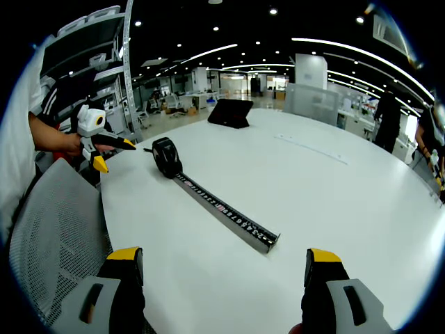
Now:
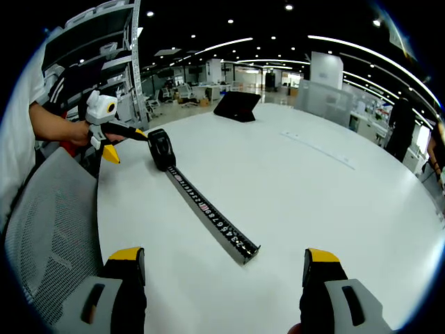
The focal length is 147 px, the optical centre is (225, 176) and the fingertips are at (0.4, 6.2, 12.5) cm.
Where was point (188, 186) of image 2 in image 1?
[200, 190]
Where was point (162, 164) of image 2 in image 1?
[169, 171]
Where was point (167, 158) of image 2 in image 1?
[174, 165]
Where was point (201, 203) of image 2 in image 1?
[217, 204]
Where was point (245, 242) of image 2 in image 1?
[265, 233]
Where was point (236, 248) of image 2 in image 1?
[258, 239]
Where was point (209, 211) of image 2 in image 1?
[226, 211]
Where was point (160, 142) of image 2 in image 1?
[168, 150]
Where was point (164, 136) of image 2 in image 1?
[170, 144]
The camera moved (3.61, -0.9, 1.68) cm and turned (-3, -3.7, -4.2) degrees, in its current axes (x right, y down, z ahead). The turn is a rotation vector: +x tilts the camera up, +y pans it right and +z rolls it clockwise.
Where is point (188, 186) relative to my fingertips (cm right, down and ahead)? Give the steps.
In image 1: (200, 190)
Lens distortion: small
Without the rotation = (200, 190) rotated by (3, 3.7, 4.2) degrees = (209, 181)
Shift in x = 209 − 188 = 21 px
Pixels from centre = 209 − 225 = -16 px
Depth = (focal length × move right − pixels from centre × move ahead) ÷ shift = (147 × 3.61 − (-16) × 1.68) ÷ 21 = (530.67 − (-26.88)) ÷ 21 = 557.55 ÷ 21 = 26.5 cm
Right of the camera = (x − centre x) × depth ÷ focal length = (188 − 225) × 26.5 ÷ 147 = -6.7 cm
Down from the camera = (y − centre y) × depth ÷ focal length = (186 − 176) × 26.5 ÷ 147 = 1.8 cm
Offset = (right, down, depth) − fingertips = (-6.7, 1.8, 26.5) − (0.4, 6.2, 12.5) = (-7.1, -4.4, 14.0) cm
Between the fingers? no
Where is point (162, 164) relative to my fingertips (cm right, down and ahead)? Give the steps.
In image 1: (169, 171)
Lens distortion: too large to triangulate
Estimated depth ≈ 30.3 cm
Right of the camera ≈ -13.8 cm
Down from the camera ≈ -2.6 cm
Offset = (right, down, depth) − fingertips = (-13.8, -2.6, 30.3) − (0.4, 6.2, 12.5) = (-14.2, -8.8, 17.8) cm
Between the fingers? no
